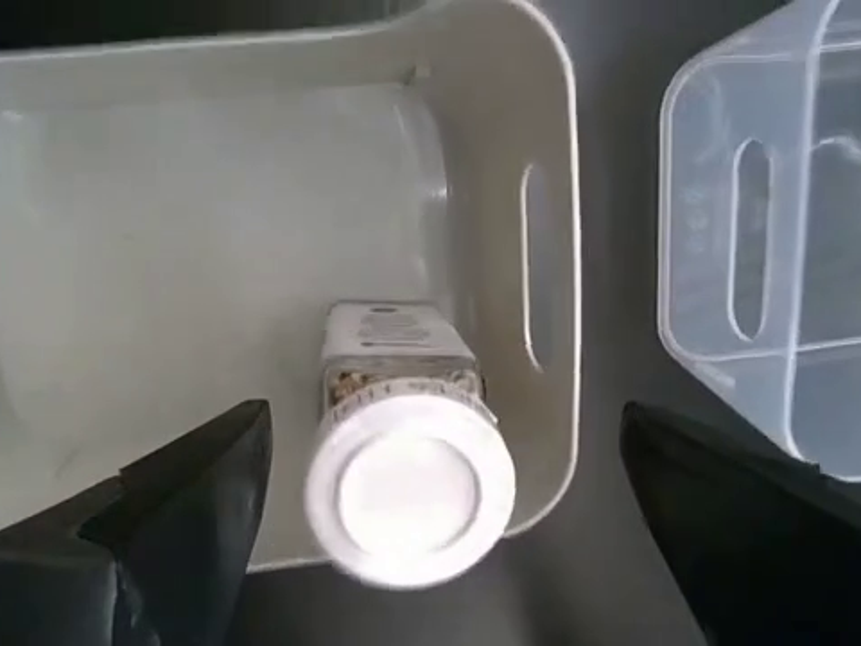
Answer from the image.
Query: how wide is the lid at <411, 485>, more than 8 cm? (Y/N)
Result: N
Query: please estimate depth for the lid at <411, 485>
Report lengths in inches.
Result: ~5 in
